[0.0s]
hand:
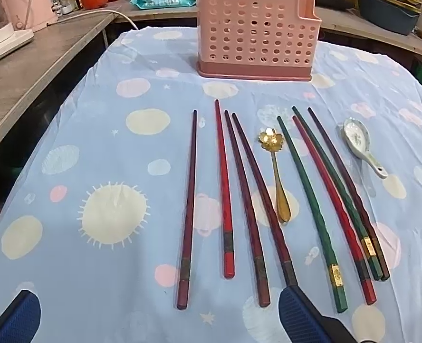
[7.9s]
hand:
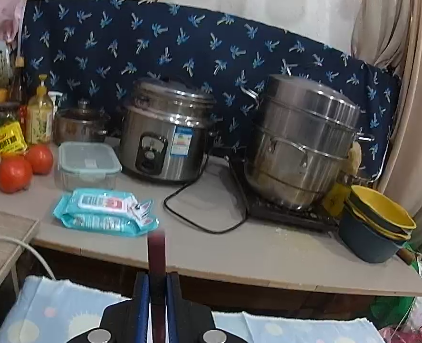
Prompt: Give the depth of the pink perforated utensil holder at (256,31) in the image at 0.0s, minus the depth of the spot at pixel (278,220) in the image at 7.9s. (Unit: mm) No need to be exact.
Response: -355 millimetres

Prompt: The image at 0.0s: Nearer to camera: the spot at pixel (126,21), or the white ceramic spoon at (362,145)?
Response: the white ceramic spoon at (362,145)

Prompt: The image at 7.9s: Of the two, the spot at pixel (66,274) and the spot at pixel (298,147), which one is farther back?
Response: the spot at pixel (298,147)

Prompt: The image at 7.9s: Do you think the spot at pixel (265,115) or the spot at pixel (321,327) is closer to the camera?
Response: the spot at pixel (321,327)

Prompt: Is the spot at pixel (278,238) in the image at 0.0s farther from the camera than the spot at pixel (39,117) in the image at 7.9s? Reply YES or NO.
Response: NO

